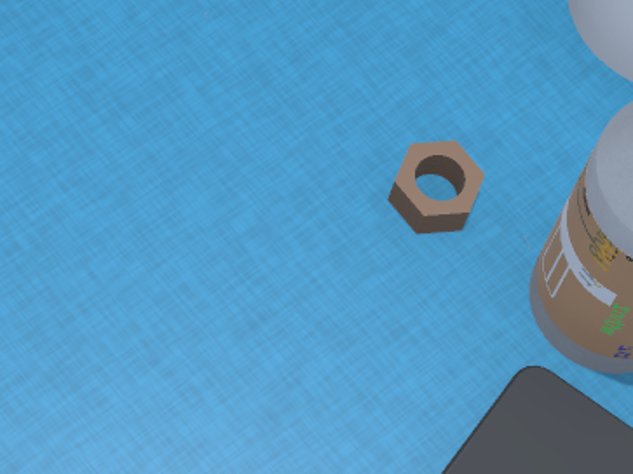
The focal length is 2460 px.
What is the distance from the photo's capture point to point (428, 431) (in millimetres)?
943

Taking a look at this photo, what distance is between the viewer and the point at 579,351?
3.132 feet

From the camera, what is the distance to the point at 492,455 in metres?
0.934

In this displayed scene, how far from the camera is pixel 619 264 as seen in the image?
2.910ft
